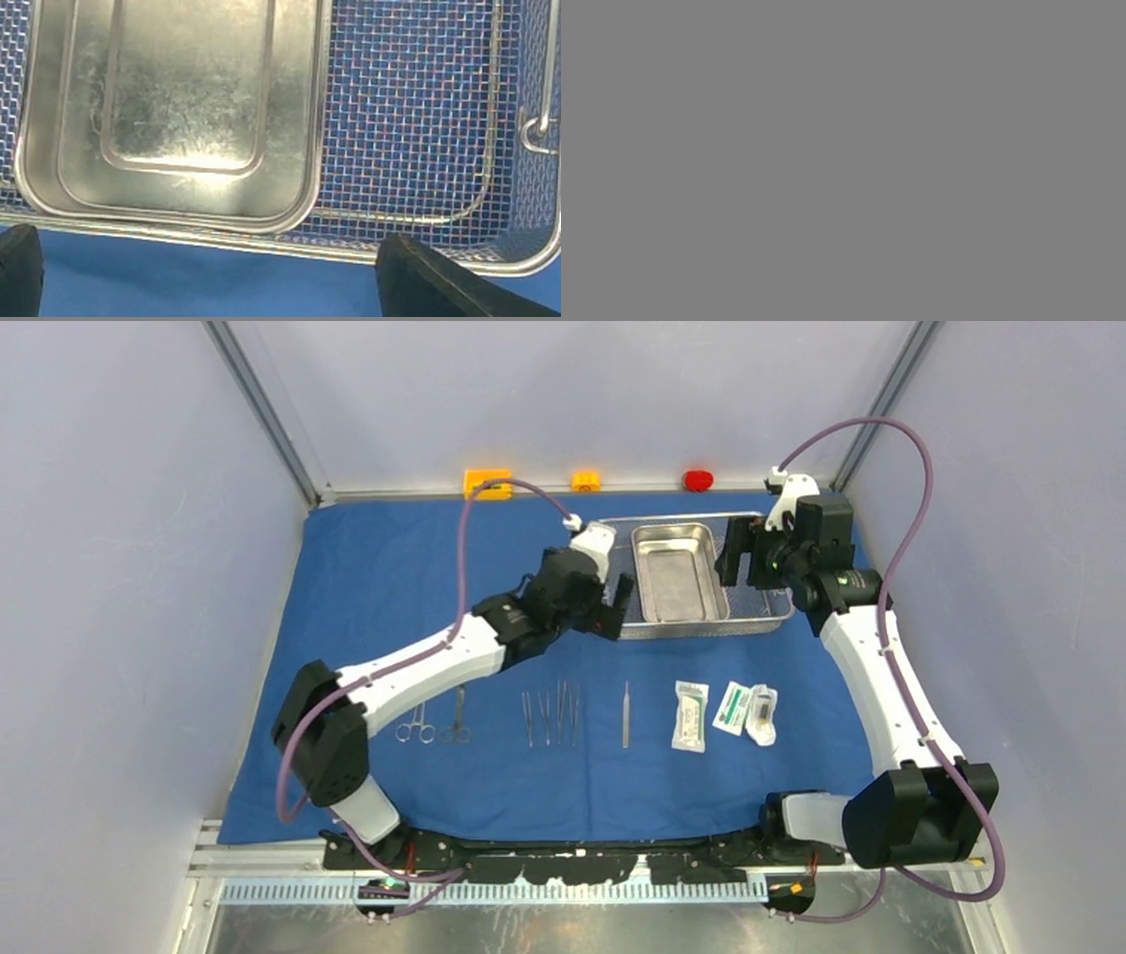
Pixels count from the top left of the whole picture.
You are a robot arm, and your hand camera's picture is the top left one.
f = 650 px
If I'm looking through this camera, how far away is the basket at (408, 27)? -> 374 mm.
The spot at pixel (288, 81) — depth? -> 370 mm.
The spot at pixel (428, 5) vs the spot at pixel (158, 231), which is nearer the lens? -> The spot at pixel (158, 231).
